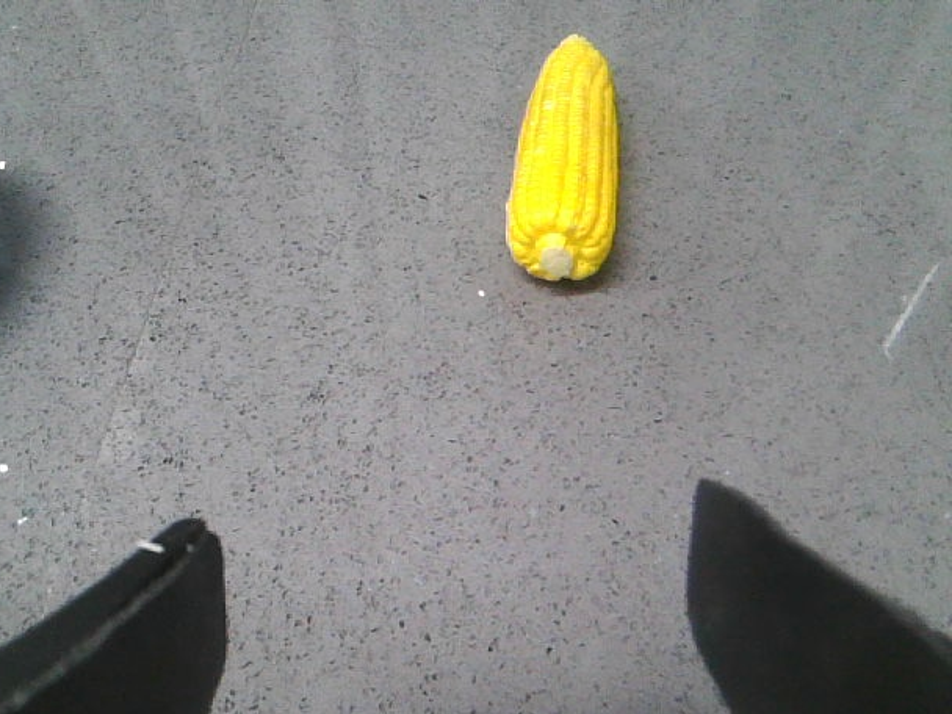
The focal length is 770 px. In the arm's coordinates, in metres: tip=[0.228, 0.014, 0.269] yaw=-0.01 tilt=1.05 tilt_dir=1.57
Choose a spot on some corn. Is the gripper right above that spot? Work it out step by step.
Corn: pixel (564, 191)
Spot straight below the gripper: below the image
Error right in the image ≈ 0.046 m
Error up in the image ≈ 0.224 m
Image right, in the arm's axes = (cos(yaw), sin(yaw)) = (cos(-0.01), sin(-0.01)) = (1.000, -0.010)
Image up, in the arm's axes = (-sin(yaw), cos(yaw)) = (0.010, 1.000)
Move = error right × image right + error up × image up = 0.046 × (1.000, -0.010) + 0.224 × (0.010, 1.000) = (0.048, 0.224) m
New position = tip + move = (0.228, 0.014) + (0.048, 0.224) = (0.276, 0.238) m
Length of the move = √(0.048² + 0.224²) = 0.229 m
Lined up (within 0.02 m)? 0.229 ≥ 0.02, so no
